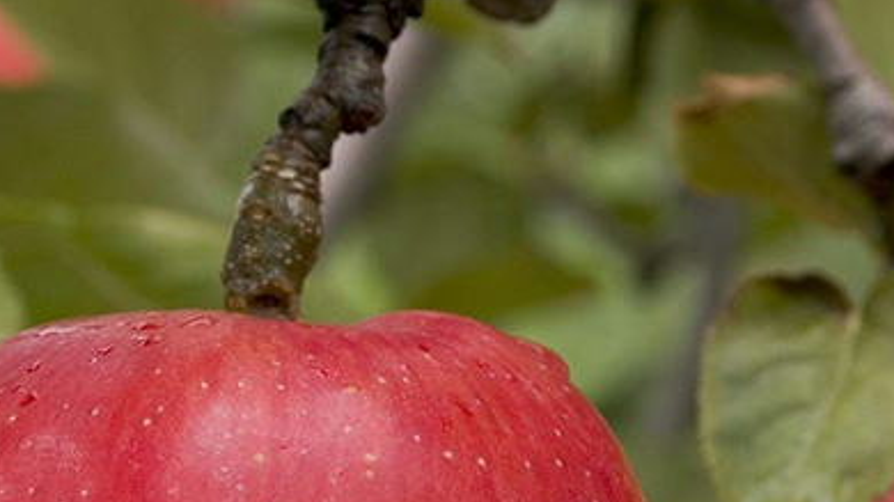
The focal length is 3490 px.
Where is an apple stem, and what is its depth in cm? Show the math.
Pixel: (303, 161)
Edge pixels: (241, 312), (377, 3)
Apparent size = sqrt((377 - 241)^2 + (312 - 3)^2) = 338 px
Physical size: about 3.4 cm
Depth = focal length * physical size / apparent size = 3490 * 3.4 / 338 = 35.1 cm
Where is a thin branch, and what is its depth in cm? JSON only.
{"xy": [881, 122], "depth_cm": 41.9}
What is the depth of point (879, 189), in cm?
42.2
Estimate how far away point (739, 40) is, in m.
0.624
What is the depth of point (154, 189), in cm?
54.9
